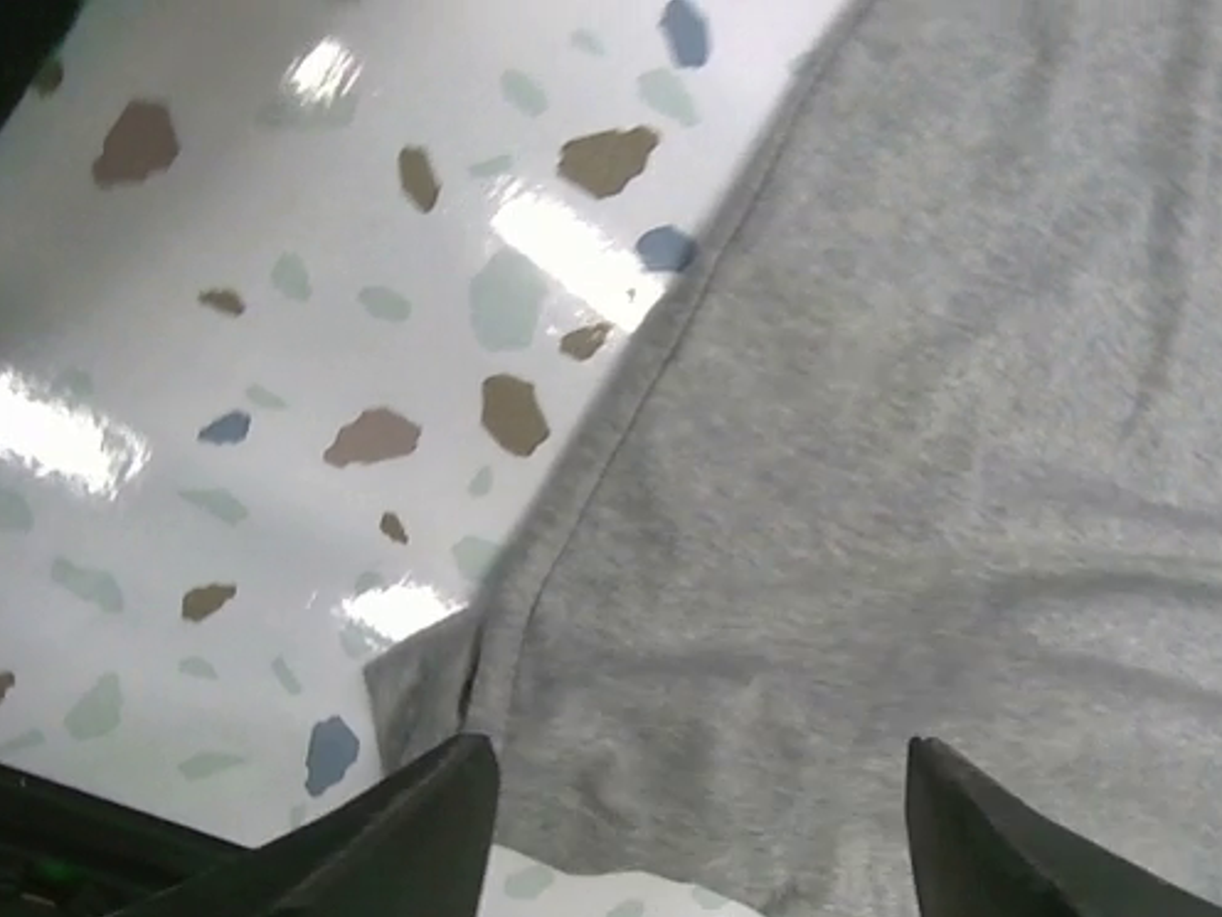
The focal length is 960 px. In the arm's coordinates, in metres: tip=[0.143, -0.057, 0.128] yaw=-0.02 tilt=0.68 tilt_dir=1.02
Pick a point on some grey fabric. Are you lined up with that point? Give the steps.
Grey fabric: at (1070, 440)
Where the gripper would land if lowered straight down: (541, 576)
Error right in the image ≈ 0.173 m
Error up in the image ≈ 0.029 m
Image right, in the arm's axes = (cos(yaw), sin(yaw)) = (cos(-0.02), sin(-0.02)) = (1.000, -0.020)
Image up, in the arm's axes = (-sin(yaw), cos(yaw)) = (0.020, 1.000)
Move = error right * image right + error up * image up = 0.173 * (1.000, -0.020) + 0.029 * (0.020, 1.000) = (0.174, 0.026) m
Goal = tip + move = (0.143, -0.057) + (0.174, 0.026) = (0.317, -0.031) m
Distance to move = sqrt(0.174^2 + 0.026^2) = 0.176 m
Lined up (within 0.02 m)? 0.176 >= 0.02, so no
